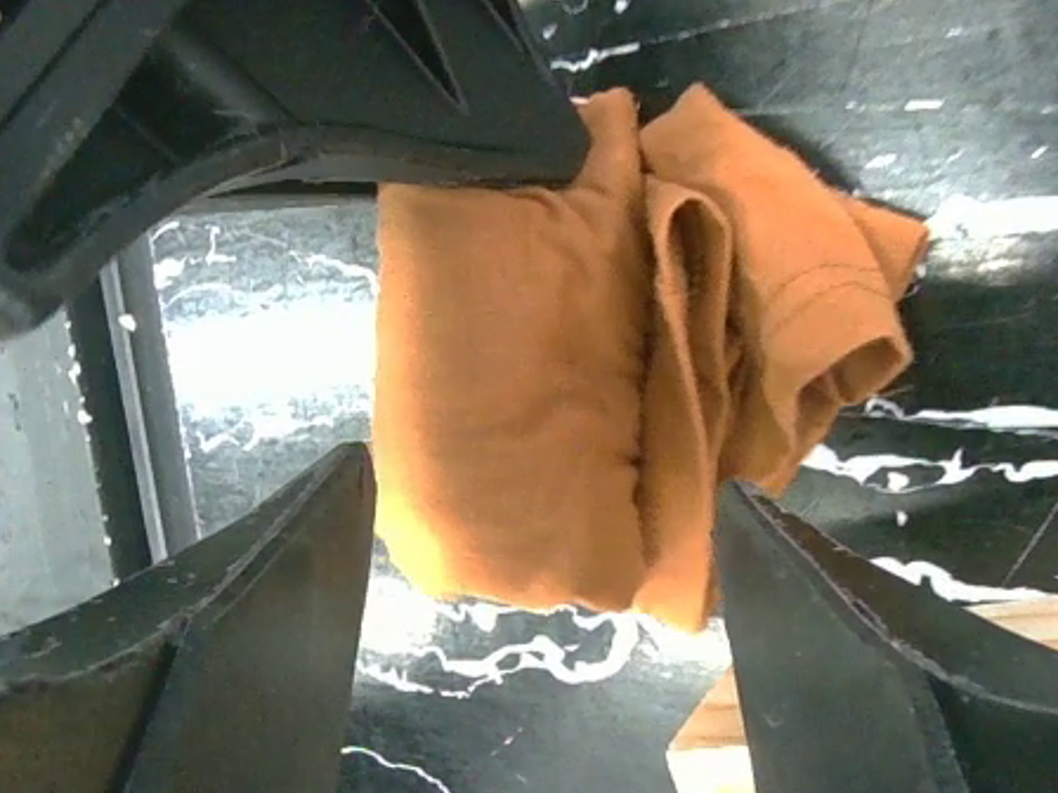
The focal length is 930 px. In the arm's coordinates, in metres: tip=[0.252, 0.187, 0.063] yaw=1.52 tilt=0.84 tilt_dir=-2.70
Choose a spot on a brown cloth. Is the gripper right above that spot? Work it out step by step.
Brown cloth: pixel (622, 343)
Where the gripper would land: (592, 467)
Offset right in the picture: about 0.001 m
Offset up in the picture: about 0.022 m
Picture right, in the arm's axes = (cos(yaw), sin(yaw)) = (cos(1.52), sin(1.52)) = (0.051, 0.999)
Picture up, in the arm's axes = (-sin(yaw), cos(yaw)) = (-0.999, 0.051)
Move = offset right * picture right + offset up * picture up = 0.001 * (0.051, 0.999) + 0.022 * (-0.999, 0.051) = (-0.022, 0.002) m
Target = tip + move = (0.252, 0.187) + (-0.022, 0.002) = (0.230, 0.189) m
Distance to move = sqrt((-0.022)^2 + 0.002^2) = 0.022 m
Lined up (within 0.02 m)? 0.022 >= 0.02, so no
